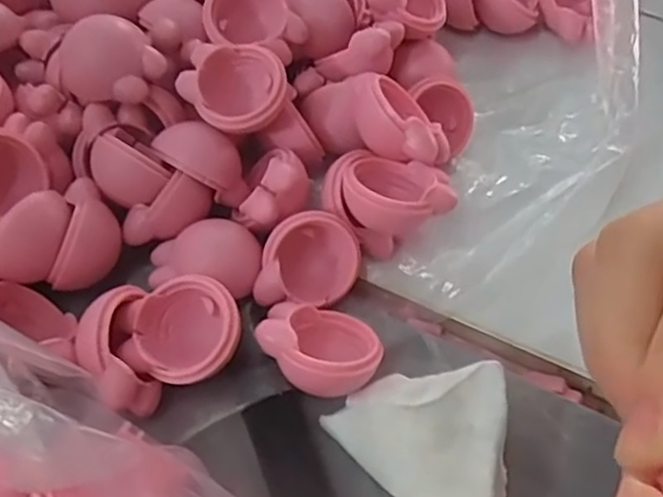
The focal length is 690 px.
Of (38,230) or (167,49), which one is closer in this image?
(38,230)

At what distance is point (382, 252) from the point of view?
225 millimetres

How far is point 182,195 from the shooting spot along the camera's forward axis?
0.691 feet

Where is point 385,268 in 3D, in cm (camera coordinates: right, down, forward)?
(1.7, 0.6, 22.3)

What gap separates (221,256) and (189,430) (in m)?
0.050

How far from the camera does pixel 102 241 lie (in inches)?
8.06

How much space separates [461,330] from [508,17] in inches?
5.56

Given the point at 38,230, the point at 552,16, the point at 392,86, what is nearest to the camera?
the point at 38,230

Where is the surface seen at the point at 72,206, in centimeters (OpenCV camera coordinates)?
(-7.6, -1.2, 20.3)

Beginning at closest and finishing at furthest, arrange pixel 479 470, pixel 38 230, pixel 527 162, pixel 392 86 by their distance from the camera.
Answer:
pixel 479 470
pixel 38 230
pixel 392 86
pixel 527 162

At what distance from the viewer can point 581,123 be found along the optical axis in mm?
260

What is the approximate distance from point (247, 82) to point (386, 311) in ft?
0.284

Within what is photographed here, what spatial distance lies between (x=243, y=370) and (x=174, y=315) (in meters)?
0.025

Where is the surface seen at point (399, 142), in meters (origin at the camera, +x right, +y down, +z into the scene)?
(0.021, -0.032, 0.211)

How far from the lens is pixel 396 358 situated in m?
0.207

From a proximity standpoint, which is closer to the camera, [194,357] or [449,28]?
[194,357]

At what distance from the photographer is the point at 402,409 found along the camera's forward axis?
0.186 meters

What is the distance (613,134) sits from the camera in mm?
253

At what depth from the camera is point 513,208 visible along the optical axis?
23.8cm

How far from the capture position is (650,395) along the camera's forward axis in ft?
0.408

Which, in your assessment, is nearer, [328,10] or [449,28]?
[328,10]

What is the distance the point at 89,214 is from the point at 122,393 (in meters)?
0.057

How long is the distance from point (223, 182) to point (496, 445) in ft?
0.358
